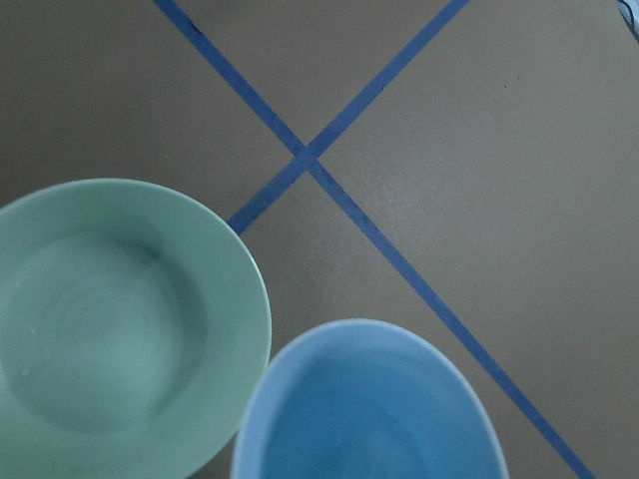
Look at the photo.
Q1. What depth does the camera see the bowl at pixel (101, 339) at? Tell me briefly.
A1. Looking through the camera, the bowl at pixel (101, 339) is about 20.0 cm away.

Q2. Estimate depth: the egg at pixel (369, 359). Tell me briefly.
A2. I'd need a view that shows the egg, and this one doesn't.

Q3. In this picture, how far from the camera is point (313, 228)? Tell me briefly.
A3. The camera is separated from point (313, 228) by 26.5 cm.

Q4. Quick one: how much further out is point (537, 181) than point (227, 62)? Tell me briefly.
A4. The depth of point (537, 181) exceeds that of point (227, 62) by 10.8 cm.

